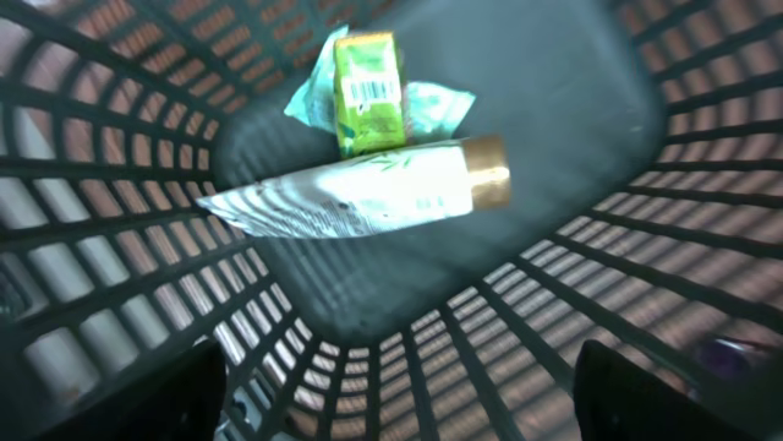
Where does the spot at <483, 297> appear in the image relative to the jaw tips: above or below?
above
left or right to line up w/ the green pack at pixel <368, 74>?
left
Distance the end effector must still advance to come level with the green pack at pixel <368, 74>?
20.9 cm
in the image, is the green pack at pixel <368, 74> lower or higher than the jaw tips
higher
